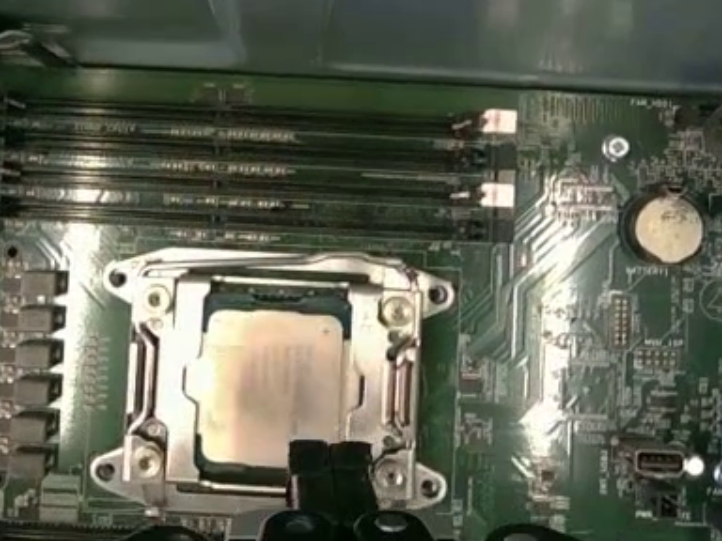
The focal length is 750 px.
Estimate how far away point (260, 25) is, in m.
0.184
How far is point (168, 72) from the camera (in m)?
0.225
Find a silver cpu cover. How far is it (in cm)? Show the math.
Position in the image: (262, 350)
Endpoints: (127, 378), (417, 388)
Size in the image = √((417 − 127)² + (388 − 378)²) = 290 px
Actual size ≈ 8.2 cm
Depth = focal length × actual size / size in the image = 750 × 8.2 / 290 = 21.2 cm
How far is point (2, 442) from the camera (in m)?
0.215
